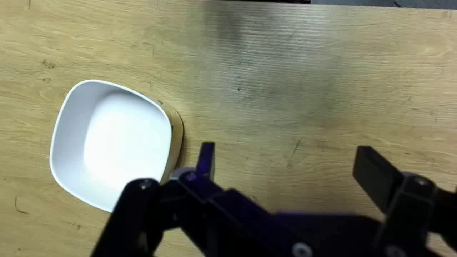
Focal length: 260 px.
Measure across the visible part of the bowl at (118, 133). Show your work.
True span ≈ 17.9 cm
Edge pixels: (90, 204), (136, 91)
Span in the image = √((136 − 90)² + (204 − 91)²) = 122 px
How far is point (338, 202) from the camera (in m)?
0.374
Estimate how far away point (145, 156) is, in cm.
41.9
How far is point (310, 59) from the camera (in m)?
0.372
